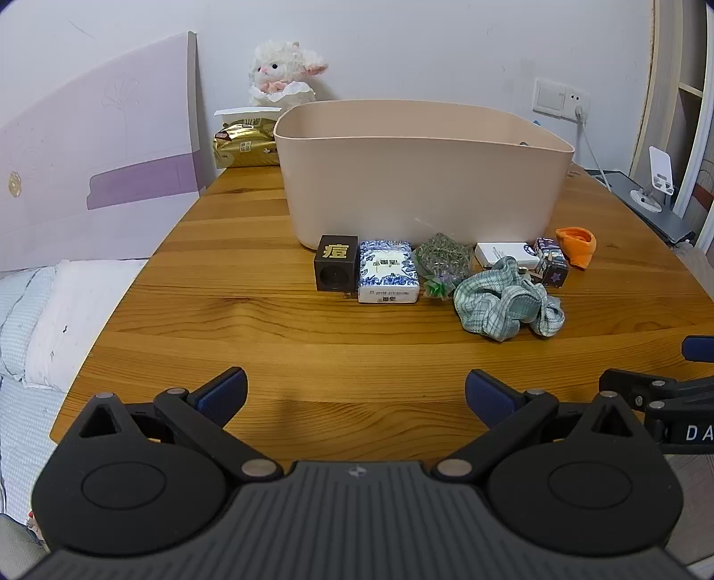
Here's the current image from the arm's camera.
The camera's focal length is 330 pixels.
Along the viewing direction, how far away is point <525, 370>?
9 in.
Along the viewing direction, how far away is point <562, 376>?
8 in.
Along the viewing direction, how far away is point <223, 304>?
11 in.
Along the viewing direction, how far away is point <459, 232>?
12 in.
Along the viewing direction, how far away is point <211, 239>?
14 in.
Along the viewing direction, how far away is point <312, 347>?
9 in.
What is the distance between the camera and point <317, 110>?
15 in.
